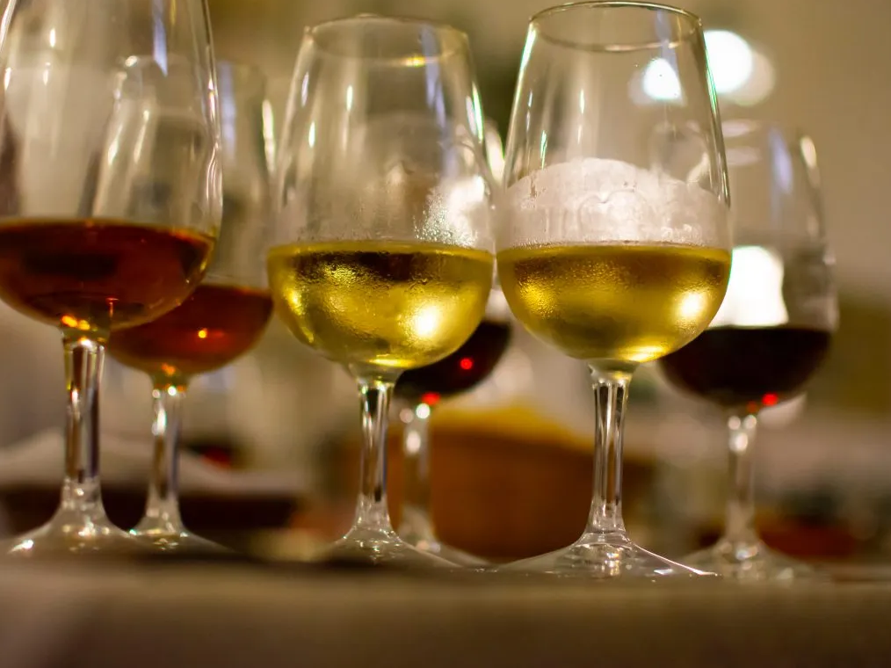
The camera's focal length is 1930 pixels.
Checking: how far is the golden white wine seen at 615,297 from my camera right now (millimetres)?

560 millimetres.

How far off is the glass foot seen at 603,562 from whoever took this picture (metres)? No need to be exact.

Around 0.51 metres.

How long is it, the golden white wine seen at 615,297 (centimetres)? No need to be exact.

It's about 6 centimetres long.

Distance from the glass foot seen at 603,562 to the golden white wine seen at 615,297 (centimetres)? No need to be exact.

It's about 8 centimetres.

